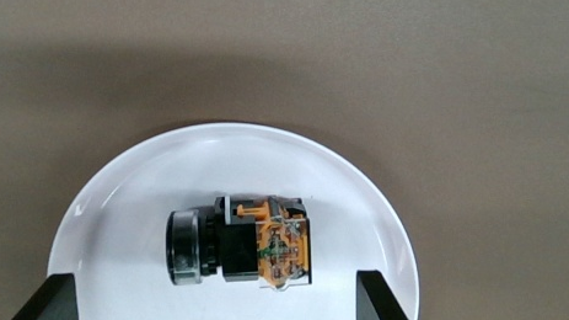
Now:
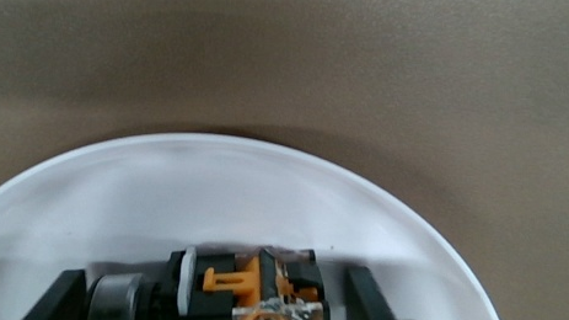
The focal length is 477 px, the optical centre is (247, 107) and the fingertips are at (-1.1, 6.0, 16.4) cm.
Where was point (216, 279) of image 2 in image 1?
[244, 210]
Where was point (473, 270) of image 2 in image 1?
[395, 210]
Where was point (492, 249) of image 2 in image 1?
[407, 199]
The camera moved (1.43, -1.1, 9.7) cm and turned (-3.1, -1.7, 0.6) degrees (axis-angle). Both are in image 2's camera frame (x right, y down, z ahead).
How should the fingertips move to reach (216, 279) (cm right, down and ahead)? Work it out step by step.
Same point in image 1: (244, 210)
Lens distortion: small
Corrected for the turn = (244, 210) rotated by (3.1, 1.7, -0.6) degrees = (259, 183)
Disparity in y = 183 - 279 = -96 px
Pixels from centre = 183 - 107 = 76 px
Depth = (focal length * move down - pixels from centre * move ahead) / disparity = (477 * (-1.1) - 76 * 9.7) / (-96) = (-524.7 - 737.2) / (-96) = -1261.9 / (-96) = 13.1 cm
Right of the camera = (x - centre x) * depth / focal length = (216 - 247) * 13.1 / 477 = -0.9 cm
Down from the camera = (y - centre y) * depth / focal length = (279 - 107) * 13.1 / 477 = 4.7 cm
From the fingertips = (right, down, depth) - fingertips = (-0.9, 4.7, 13.1) - (-1.1, 6.0, 16.4) = (0.2, -1.3, -3.3) cm
Between the fingers? maybe
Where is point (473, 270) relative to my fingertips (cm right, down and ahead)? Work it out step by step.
Same point in image 1: (395, 210)
Lens distortion: small
Corrected for the turn = (395, 210) rotated by (3.1, 1.7, -0.6) degrees = (410, 183)
Disparity in y = 183 - 270 = -87 px
Pixels from centre = 183 - 107 = 76 px
Depth = (focal length * move down - pixels from centre * move ahead) / disparity = (477 * (-1.1) - 76 * 9.7) / (-87) = (-524.7 - 737.2) / (-87) = -1261.9 / (-87) = 14.5 cm
Right of the camera = (x - centre x) * depth / focal length = (473 - 247) * 14.5 / 477 = 6.9 cm
Down from the camera = (y - centre y) * depth / focal length = (270 - 107) * 14.5 / 477 = 5.0 cm
From the fingertips = (right, down, depth) - fingertips = (6.9, 5.0, 14.5) - (-1.1, 6.0, 16.4) = (8.0, -1.0, -1.9) cm
Between the fingers? no
